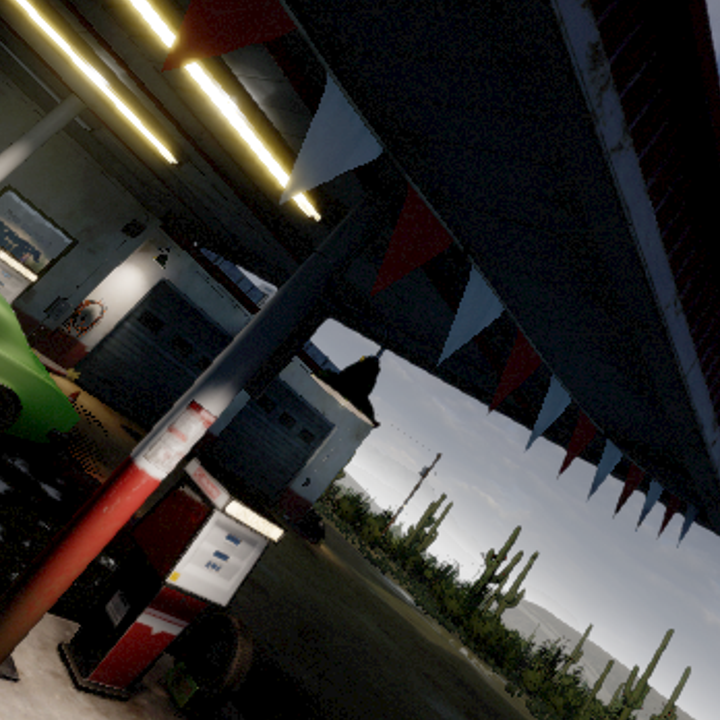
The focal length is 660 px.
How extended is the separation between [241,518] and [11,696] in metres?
1.58

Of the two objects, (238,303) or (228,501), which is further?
(238,303)

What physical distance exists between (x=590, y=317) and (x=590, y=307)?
6.5 inches

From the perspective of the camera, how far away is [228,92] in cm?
571

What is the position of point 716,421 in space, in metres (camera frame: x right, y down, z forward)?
(2.54, 0.42, 4.48)

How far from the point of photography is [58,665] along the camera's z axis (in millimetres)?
5138

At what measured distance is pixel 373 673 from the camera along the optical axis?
1248 cm

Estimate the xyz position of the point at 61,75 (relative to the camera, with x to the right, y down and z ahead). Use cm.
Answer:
(-430, -421, 988)

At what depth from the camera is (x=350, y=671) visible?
1158 cm

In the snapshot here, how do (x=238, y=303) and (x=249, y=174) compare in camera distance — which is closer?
(x=249, y=174)

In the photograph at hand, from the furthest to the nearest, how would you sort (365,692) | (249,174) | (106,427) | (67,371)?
1. (67,371)
2. (106,427)
3. (365,692)
4. (249,174)

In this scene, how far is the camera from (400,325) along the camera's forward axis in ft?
30.4

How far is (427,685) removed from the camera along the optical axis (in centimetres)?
1576

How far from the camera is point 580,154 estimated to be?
2696mm

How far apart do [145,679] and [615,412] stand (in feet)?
14.9

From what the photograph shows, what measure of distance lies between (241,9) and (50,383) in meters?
7.36

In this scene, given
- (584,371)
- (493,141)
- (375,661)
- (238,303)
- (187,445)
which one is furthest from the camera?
(238,303)

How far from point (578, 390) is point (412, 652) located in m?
14.6

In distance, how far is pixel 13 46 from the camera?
11.0 meters

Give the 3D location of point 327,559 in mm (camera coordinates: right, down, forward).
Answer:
(-847, 6250, 22613)

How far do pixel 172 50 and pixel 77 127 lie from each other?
534 inches

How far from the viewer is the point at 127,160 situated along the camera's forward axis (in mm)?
13514

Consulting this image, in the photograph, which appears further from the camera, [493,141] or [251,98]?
[251,98]
